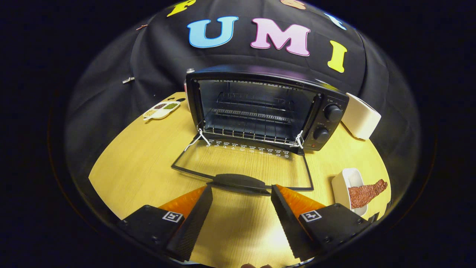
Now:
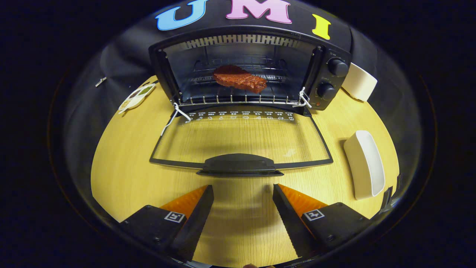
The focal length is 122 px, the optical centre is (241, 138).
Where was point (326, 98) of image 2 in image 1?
[320, 140]
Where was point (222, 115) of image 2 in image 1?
[234, 146]
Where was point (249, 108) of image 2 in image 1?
[255, 144]
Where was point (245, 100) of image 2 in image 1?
[253, 138]
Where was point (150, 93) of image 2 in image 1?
[174, 110]
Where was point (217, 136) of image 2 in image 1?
[227, 161]
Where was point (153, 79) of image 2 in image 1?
[177, 96]
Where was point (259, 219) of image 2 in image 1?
[245, 228]
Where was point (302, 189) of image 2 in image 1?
hidden
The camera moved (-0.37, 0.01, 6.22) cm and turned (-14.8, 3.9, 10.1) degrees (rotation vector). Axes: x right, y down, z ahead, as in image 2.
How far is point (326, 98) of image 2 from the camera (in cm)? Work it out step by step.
Same point in image 1: (320, 140)
Lens distortion: too large to triangulate
Depth ≈ 17.5 cm
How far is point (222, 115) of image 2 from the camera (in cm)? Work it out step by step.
Same point in image 1: (234, 146)
Lens distortion: small
Corrected for the turn = (234, 146) rotated by (14.8, -3.9, -10.1) degrees = (224, 116)
Shift in x = 224 - 222 = 2 px, too small to triangulate
Depth ≈ 24.9 cm
